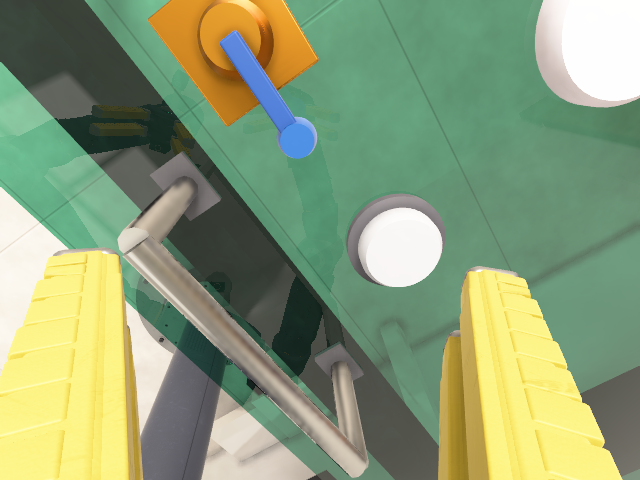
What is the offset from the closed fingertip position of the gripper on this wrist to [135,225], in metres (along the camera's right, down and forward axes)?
(-0.118, -0.035, 0.112)

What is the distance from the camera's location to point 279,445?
1.51 meters

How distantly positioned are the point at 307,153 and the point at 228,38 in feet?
0.29

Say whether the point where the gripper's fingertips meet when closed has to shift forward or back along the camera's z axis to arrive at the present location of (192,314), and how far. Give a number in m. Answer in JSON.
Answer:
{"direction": "forward", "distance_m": 0.128}

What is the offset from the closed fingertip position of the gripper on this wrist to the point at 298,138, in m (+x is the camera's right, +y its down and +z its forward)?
(-0.006, -0.097, 0.117)

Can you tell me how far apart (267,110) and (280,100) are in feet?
0.04

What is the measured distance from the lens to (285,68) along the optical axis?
0.29 m

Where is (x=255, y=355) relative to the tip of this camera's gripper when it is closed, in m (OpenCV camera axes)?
(-0.043, 0.067, 0.154)

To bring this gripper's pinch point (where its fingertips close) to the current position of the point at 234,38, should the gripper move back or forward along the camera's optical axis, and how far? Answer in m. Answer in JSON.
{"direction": "forward", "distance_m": 0.091}

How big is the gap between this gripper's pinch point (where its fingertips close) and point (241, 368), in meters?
0.18

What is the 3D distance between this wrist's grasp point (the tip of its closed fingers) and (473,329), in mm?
65

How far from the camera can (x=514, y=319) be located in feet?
0.35

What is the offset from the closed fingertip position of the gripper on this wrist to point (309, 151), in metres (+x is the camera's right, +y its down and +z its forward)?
(0.001, -0.089, 0.122)

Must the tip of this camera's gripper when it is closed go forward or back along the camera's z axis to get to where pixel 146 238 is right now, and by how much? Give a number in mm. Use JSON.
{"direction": "forward", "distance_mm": 110}

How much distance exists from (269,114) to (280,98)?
0.01 m

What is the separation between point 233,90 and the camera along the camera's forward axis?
0.29 meters

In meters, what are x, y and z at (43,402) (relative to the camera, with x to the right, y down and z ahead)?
(-0.050, 0.030, 0.068)

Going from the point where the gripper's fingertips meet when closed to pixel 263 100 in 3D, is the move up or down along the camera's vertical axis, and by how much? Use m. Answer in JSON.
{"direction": "up", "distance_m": 0.120}

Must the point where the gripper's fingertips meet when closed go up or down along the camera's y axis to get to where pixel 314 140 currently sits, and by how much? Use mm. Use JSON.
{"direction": "up", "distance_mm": 96}

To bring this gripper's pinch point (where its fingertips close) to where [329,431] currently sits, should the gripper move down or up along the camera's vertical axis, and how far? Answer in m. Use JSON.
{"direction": "down", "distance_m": 0.150}
